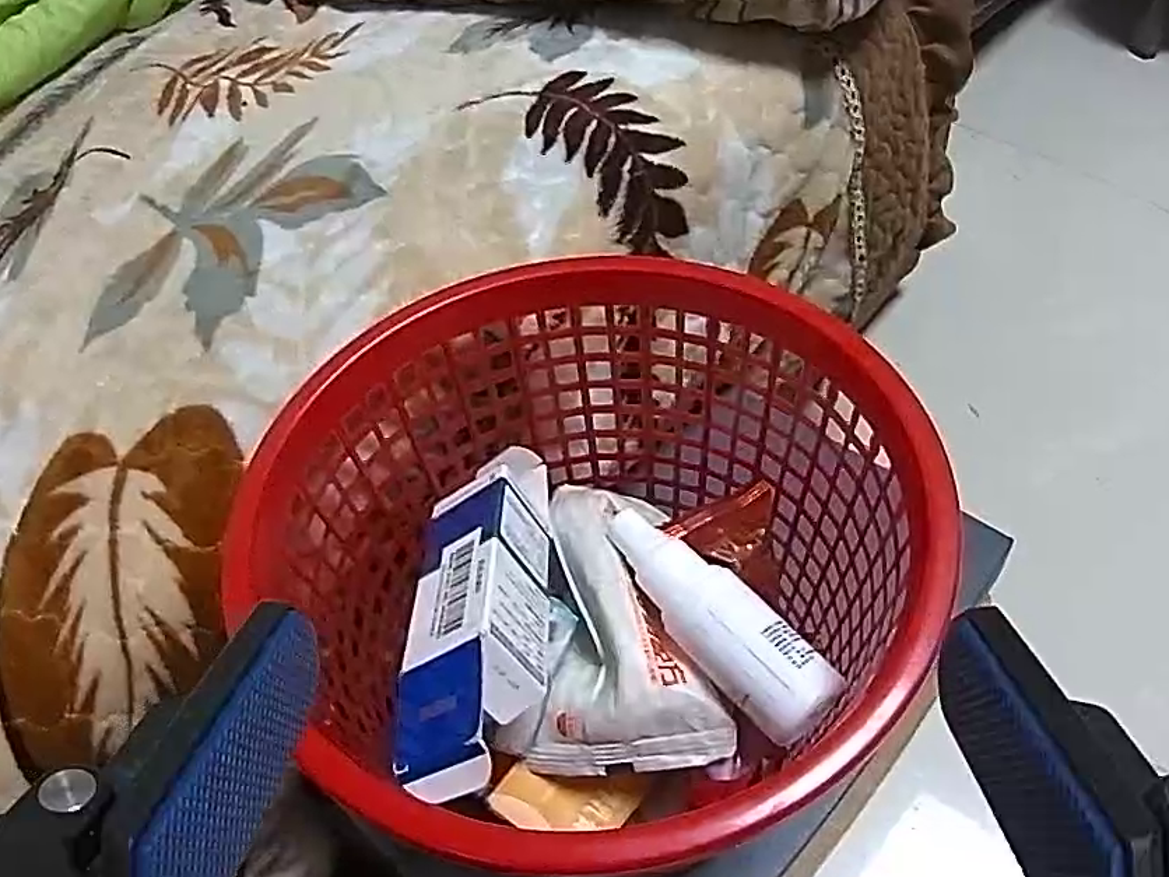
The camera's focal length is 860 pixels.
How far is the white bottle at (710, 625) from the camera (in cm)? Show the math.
True size ≈ 2.9 cm
Edge pixels: (686, 650), (749, 587)
Apparent size = sqrt((749 - 686)^2 + (650 - 587)^2) = 89 px
Depth = focal length * true size / apparent size = 860 * 2.9 / 89 = 28.0 cm
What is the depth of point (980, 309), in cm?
92.3
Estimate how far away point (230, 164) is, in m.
0.409
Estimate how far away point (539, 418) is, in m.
0.335
